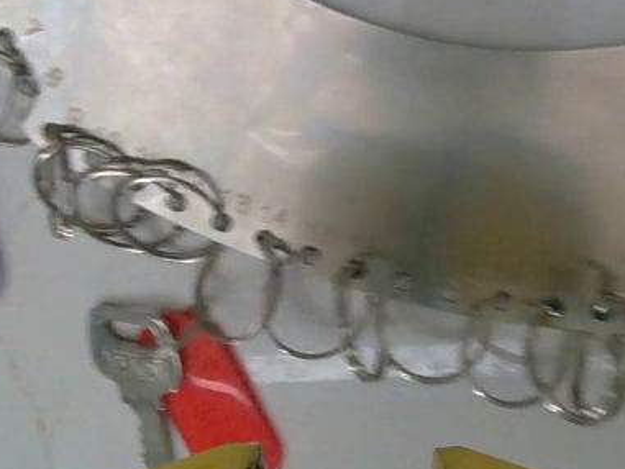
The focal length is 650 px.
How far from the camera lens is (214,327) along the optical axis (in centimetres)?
14.4

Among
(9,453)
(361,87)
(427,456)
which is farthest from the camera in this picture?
(9,453)

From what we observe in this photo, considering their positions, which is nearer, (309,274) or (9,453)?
(309,274)

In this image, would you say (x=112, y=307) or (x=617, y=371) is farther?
(x=112, y=307)

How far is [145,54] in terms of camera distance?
128 millimetres

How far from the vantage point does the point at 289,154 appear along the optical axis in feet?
0.417

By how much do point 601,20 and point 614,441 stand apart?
0.275ft

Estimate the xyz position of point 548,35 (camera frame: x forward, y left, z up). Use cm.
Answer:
(10.9, -4.1, 3.4)

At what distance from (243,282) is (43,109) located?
2.17 inches

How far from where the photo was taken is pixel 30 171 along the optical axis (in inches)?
5.60

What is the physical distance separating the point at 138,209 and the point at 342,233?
1.75 inches

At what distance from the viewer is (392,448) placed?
143mm

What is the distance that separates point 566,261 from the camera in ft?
0.396

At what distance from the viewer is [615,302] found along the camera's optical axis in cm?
12.1

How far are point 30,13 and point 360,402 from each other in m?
0.105

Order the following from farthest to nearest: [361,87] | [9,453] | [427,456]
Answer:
[9,453] > [427,456] > [361,87]

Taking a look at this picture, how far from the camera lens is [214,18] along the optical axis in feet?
0.401

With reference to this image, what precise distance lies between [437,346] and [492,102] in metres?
0.051

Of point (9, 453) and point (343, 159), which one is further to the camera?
point (9, 453)

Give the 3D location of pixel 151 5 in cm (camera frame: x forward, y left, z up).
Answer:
(12.4, 3.0, 4.3)

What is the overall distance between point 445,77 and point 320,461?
0.090 m

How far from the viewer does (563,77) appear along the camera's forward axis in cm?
11.1

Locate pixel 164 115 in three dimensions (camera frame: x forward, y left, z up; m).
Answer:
(0.131, 0.029, 0.024)
